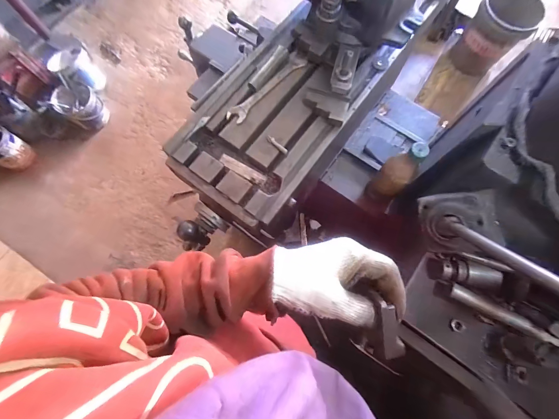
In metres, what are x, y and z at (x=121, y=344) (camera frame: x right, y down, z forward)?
(-0.096, 0.082, 0.169)

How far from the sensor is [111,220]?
4.666 feet

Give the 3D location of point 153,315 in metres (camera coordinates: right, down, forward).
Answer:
(-0.104, 0.087, 0.230)

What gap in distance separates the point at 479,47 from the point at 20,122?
7.294ft

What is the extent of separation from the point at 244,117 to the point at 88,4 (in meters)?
1.789

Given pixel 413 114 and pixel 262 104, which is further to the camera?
pixel 413 114

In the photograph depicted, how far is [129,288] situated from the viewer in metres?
0.271

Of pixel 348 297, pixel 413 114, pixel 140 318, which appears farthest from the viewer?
pixel 413 114

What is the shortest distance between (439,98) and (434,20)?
0.382 metres

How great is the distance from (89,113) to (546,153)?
1687 mm

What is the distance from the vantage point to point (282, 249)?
305mm

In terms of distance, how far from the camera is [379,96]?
29.31 inches

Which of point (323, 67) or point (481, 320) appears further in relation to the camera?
point (323, 67)

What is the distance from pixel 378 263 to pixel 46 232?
160.8 cm

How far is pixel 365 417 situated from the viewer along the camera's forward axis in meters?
0.234

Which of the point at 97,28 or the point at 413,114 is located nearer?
the point at 413,114

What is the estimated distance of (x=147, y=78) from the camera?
1534 millimetres

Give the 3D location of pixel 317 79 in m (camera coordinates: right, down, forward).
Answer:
(0.075, -0.253, 0.543)

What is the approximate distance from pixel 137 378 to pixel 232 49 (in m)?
0.836

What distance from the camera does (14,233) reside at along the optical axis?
4.289 feet

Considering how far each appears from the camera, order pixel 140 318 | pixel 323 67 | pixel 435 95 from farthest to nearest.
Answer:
pixel 435 95, pixel 323 67, pixel 140 318

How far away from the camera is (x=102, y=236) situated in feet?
4.726

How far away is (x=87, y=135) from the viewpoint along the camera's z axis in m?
1.430
